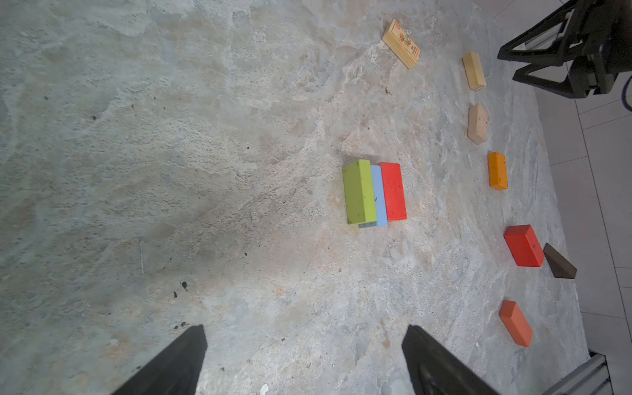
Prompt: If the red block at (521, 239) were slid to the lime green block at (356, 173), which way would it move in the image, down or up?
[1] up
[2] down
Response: [1] up

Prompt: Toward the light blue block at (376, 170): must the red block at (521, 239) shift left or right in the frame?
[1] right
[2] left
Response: [2] left

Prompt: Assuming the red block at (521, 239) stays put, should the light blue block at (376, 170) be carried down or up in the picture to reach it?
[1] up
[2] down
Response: [2] down

